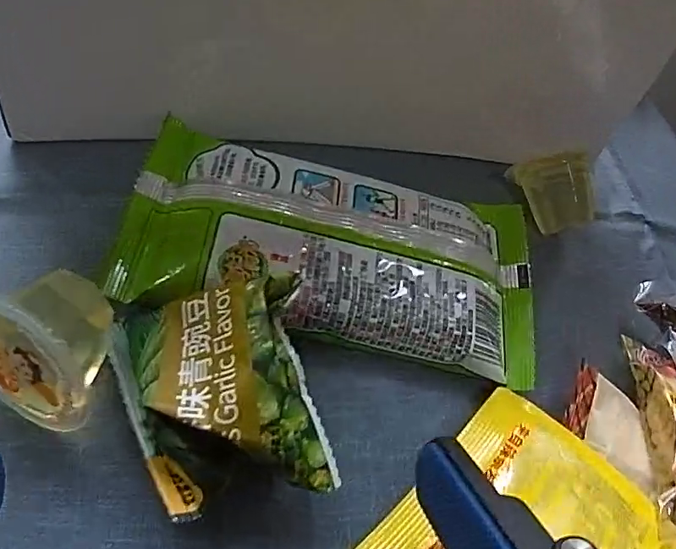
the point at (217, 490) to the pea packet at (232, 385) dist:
0.030 m
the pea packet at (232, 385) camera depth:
0.121 m
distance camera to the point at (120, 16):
0.144 m
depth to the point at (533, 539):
0.079 m
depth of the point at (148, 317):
0.142 m
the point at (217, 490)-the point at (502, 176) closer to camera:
The point at (217, 490)
